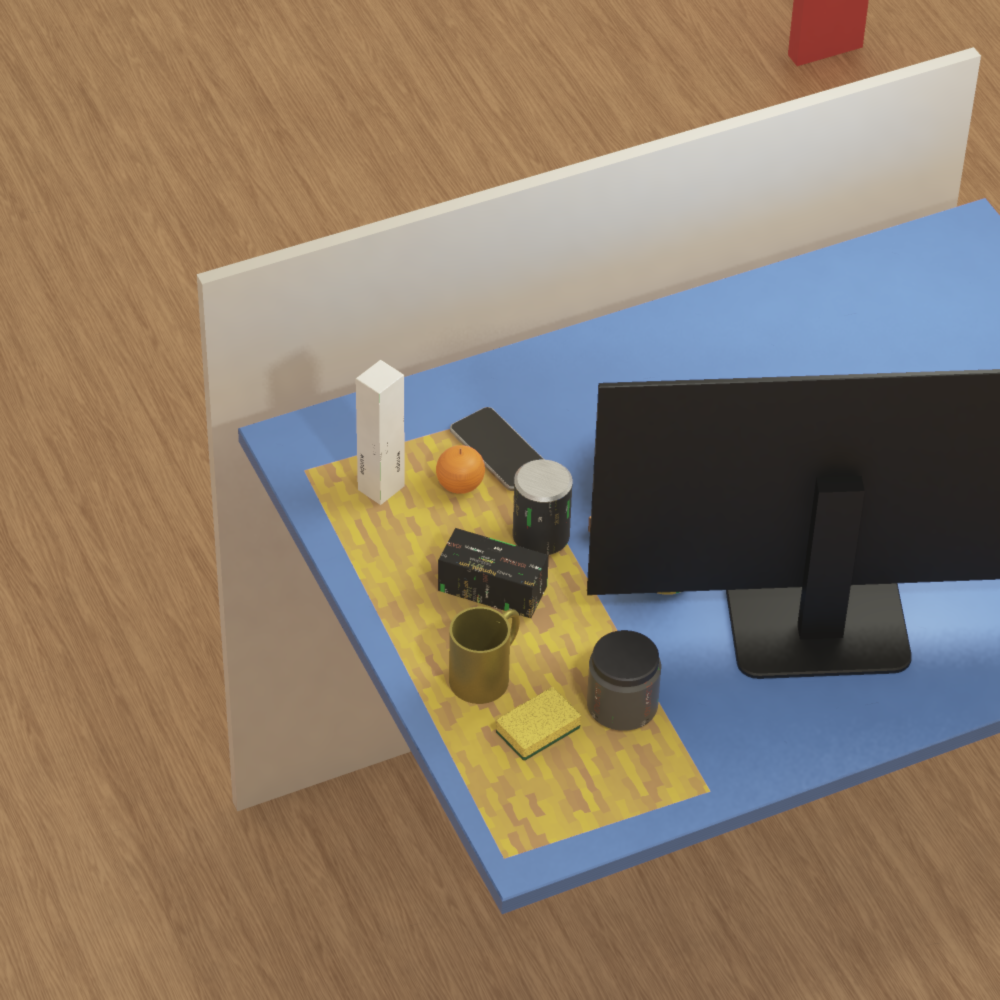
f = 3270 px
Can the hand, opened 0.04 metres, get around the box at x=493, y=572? No.
